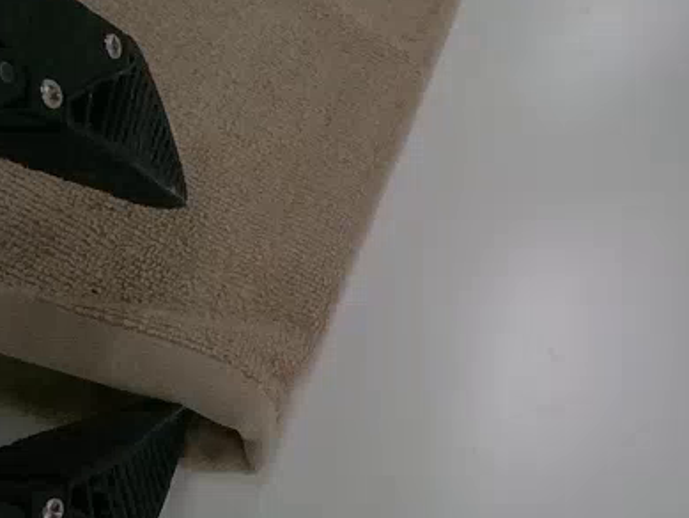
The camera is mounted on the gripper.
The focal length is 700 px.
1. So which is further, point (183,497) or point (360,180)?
Point (360,180) sits farther back.
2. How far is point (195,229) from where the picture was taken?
Roughly 0.233 meters from the viewpoint.
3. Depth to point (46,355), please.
0.189 meters.
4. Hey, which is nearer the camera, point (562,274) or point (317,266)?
The closer one is point (317,266).
